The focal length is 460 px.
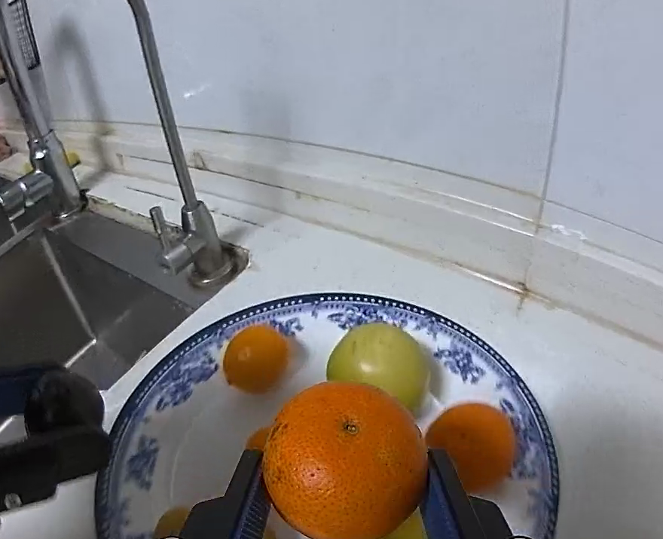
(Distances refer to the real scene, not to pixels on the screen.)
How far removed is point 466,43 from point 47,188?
45.4cm

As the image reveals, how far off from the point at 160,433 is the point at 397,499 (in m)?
0.162

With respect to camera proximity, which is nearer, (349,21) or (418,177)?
(349,21)

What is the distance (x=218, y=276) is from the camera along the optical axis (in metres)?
0.349

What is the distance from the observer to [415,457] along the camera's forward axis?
10.5 centimetres

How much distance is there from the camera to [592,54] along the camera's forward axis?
19.8 cm

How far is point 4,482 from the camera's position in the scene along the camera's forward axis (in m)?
0.092

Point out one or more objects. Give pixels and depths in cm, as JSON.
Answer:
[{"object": "tiled wall", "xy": [413, 81], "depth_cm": 27.4}, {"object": "blue-and-white plate", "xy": [533, 412], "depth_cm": 20.3}, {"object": "large orange", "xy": [343, 472], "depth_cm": 9.7}]

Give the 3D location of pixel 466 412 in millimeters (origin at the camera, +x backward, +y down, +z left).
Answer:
(-183, 59, -57)

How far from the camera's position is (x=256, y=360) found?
0.233 metres

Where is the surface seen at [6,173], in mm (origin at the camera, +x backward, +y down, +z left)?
(-684, -196, 586)

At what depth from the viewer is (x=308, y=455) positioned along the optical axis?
0.329 feet

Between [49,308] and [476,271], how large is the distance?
0.516 m

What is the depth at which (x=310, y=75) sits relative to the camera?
0.317 metres

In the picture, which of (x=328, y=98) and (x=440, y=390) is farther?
(x=328, y=98)

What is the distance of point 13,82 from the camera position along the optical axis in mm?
386

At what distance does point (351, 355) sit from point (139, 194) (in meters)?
0.360

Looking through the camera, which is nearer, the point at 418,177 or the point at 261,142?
the point at 418,177
